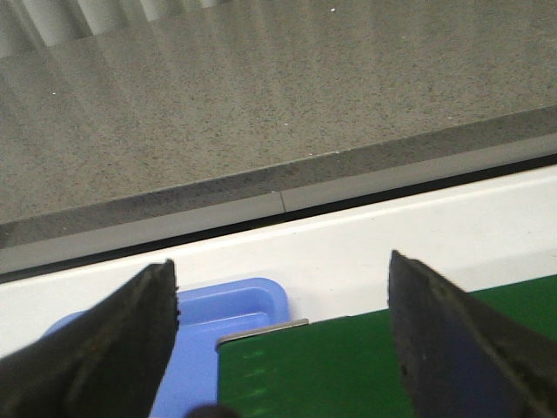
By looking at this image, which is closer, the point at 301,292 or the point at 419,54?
the point at 301,292

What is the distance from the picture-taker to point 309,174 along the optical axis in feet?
1.634

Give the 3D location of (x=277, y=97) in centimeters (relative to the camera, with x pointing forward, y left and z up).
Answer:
(60.2, 0.3, 12.9)

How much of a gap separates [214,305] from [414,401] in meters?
0.373

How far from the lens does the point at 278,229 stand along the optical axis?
1.781 feet

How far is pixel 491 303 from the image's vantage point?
33.3 centimetres

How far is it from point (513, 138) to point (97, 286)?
52.3 centimetres

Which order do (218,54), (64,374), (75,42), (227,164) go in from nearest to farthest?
1. (64,374)
2. (227,164)
3. (218,54)
4. (75,42)

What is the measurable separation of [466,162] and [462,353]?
19.37 inches

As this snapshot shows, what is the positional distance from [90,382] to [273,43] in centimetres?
73.7

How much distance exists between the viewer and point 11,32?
3.290ft

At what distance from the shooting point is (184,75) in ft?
2.394

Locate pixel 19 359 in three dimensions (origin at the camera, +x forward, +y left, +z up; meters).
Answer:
(0.067, 0.041, -0.027)

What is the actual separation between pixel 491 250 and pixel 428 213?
0.080 metres

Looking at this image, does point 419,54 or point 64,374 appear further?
point 419,54

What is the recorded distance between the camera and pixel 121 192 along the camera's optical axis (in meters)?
0.506

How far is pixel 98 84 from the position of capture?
779 mm

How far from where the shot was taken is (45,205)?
0.517 meters

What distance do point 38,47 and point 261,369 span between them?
101.5 cm

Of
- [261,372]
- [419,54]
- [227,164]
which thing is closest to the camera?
[261,372]

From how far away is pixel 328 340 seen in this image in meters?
0.341

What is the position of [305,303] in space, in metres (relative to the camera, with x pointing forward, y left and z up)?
(0.455, -0.027, -0.121)
